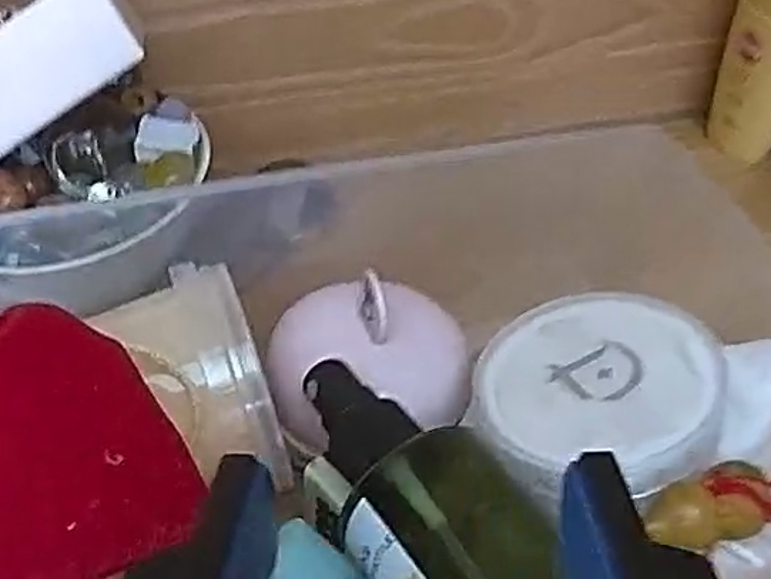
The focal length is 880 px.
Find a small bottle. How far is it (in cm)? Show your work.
Pixel: (439, 529)
Opposite edges: (358, 566), (493, 457)
Apparent size = sqrt((493 - 358)^2 + (566 - 457)^2) = 174 px
True size ≈ 3.7 cm
Distance from the camera = focal length * true size / apparent size = 880 * 3.7 / 174 = 18.7 cm
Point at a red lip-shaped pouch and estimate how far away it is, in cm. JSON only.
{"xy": [4, 471], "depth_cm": 13.6}
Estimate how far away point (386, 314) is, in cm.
24.4
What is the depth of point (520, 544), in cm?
16.9
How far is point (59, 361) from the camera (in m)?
0.16
